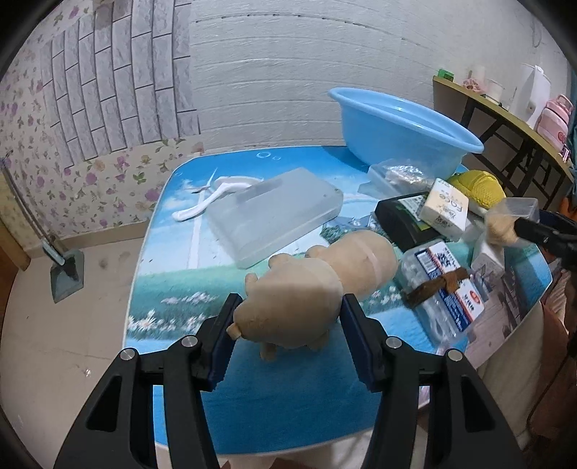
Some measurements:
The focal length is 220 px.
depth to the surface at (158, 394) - 9.8 cm
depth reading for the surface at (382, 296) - 15.7 cm
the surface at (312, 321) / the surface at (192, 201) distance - 19.9 cm
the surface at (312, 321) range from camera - 10.0 cm
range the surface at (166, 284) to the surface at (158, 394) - 8.9 cm
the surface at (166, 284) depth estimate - 15.8 cm
